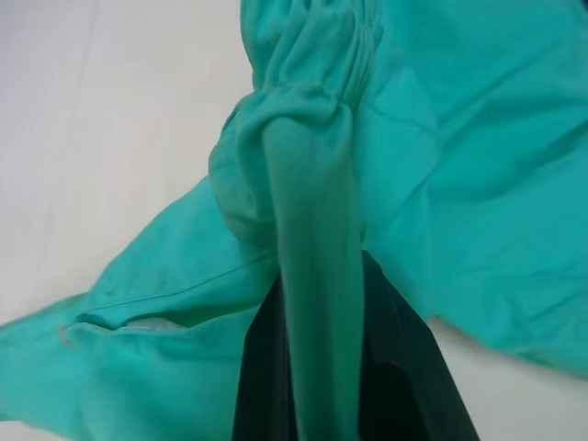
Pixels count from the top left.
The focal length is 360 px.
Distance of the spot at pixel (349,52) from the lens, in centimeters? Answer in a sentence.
The depth of the spot at pixel (349,52) is 8.7 cm.
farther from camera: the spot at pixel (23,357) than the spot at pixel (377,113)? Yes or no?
Yes
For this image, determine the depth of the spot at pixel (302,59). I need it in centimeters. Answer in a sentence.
The spot at pixel (302,59) appears at a camera distance of 8.5 cm.
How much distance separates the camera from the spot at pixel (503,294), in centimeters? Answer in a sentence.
Along the camera's viewing axis, the spot at pixel (503,294) is 11.8 cm out.
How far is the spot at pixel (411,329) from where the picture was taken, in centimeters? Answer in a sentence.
The spot at pixel (411,329) is at a depth of 6.8 cm.
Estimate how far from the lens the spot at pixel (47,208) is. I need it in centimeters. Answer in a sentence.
Along the camera's viewing axis, the spot at pixel (47,208) is 28.6 cm out.
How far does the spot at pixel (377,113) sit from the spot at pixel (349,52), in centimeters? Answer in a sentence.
The real-world distance between the spot at pixel (349,52) and the spot at pixel (377,113) is approximately 1.9 cm.
